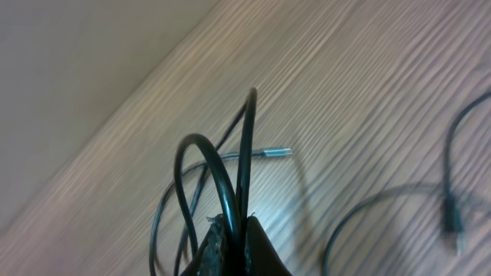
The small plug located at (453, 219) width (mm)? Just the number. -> 15
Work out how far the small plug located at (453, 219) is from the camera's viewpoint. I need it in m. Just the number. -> 0.210
